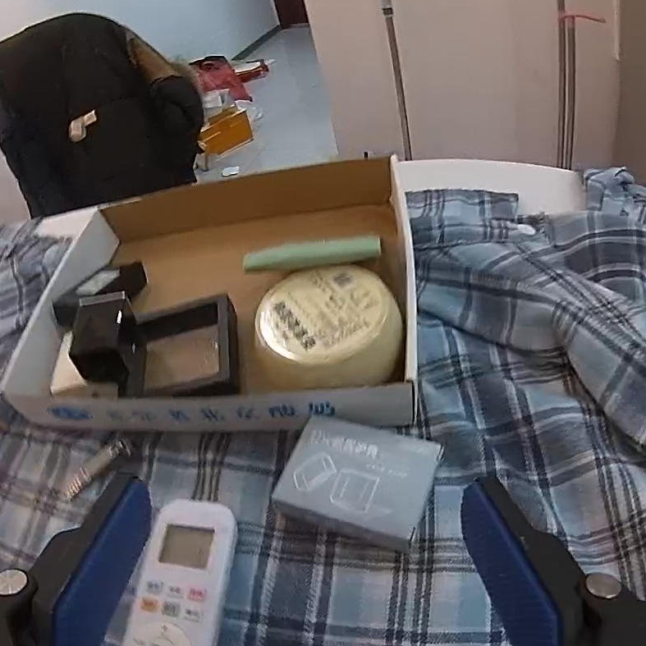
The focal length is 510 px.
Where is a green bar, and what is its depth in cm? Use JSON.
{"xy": [312, 252], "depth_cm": 25.1}
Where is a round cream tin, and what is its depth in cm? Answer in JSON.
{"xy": [329, 329], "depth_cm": 22.8}
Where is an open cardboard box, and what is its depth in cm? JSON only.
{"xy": [221, 410], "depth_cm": 24.0}
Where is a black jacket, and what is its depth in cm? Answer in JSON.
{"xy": [90, 105], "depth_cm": 122.6}
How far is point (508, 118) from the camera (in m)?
1.343
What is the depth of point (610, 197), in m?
0.296
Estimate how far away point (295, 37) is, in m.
3.454
